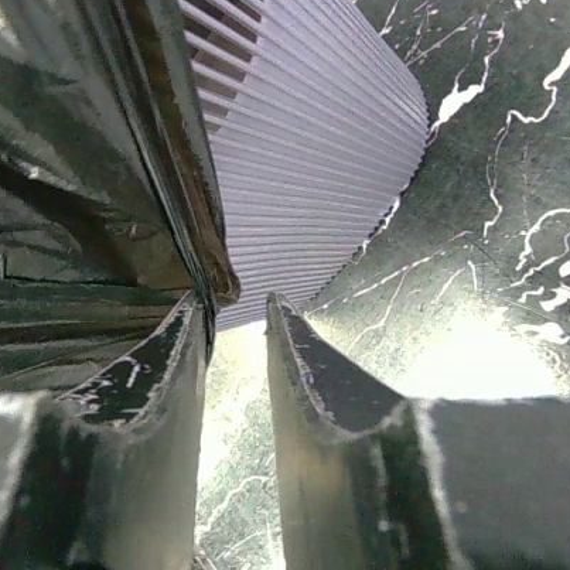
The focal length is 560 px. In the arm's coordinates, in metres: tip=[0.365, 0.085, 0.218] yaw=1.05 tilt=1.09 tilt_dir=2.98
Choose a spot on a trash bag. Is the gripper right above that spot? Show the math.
Trash bag: pixel (4, 198)
Where the gripper would land: (440, 302)
Error right in the picture ≈ -0.034 m
Error up in the picture ≈ 0.027 m
Picture right, in the arm's axes = (cos(yaw), sin(yaw)) = (cos(1.05), sin(1.05)) = (0.498, 0.867)
Picture up, in the arm's axes = (-sin(yaw), cos(yaw)) = (-0.867, 0.498)
Move = error right * picture right + error up * picture up = -0.034 * (0.498, 0.867) + 0.027 * (-0.867, 0.498) = (-0.040, -0.016) m
Target = tip + move = (0.365, 0.085) + (-0.040, -0.016) = (0.325, 0.069) m
Distance to move = sqrt((-0.040)^2 + (-0.016)^2) = 0.043 m
Lined up (within 0.02 m)? 0.043 >= 0.02, so no
